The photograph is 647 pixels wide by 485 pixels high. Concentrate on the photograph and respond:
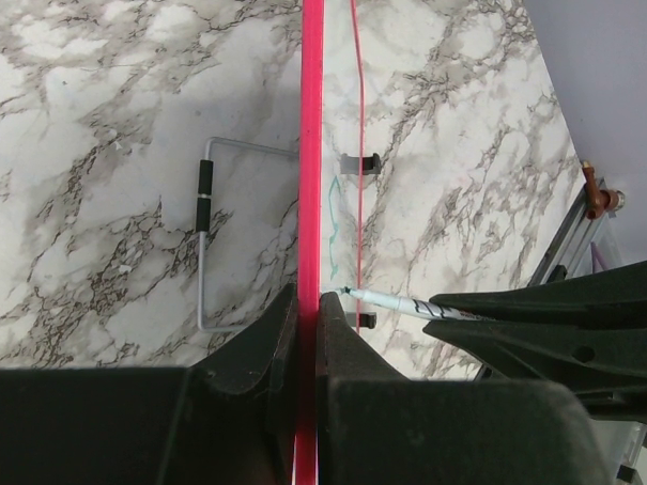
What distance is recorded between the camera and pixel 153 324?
30.8 centimetres

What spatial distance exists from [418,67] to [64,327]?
428mm

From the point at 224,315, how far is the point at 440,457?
32.6 centimetres

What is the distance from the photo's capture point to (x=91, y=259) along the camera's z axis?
11.18 inches

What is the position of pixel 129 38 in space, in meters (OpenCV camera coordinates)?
(-0.137, -0.145, 0.297)

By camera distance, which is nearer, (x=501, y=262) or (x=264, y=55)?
(x=264, y=55)

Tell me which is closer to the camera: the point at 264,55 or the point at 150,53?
the point at 150,53

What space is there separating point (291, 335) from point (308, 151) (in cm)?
5.4

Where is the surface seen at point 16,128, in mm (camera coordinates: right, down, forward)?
(-191, -71, 259)

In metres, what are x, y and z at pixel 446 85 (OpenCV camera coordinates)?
(0.148, -0.189, 0.505)

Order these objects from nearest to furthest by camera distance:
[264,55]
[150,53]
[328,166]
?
[150,53]
[264,55]
[328,166]

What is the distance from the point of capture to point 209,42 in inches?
13.04

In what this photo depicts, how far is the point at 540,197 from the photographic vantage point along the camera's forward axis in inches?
25.24

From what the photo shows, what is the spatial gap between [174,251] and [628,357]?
0.935 feet

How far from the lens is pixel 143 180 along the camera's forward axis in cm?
30.3

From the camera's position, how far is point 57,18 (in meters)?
0.271

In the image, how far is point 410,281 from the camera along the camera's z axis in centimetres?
47.0

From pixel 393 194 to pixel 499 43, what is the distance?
0.992 feet

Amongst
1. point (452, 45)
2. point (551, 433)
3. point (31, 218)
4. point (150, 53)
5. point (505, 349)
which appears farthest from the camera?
point (452, 45)

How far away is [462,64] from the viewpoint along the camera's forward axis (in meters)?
0.523

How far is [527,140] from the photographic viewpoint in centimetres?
61.7

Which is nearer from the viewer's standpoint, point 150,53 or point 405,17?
point 150,53
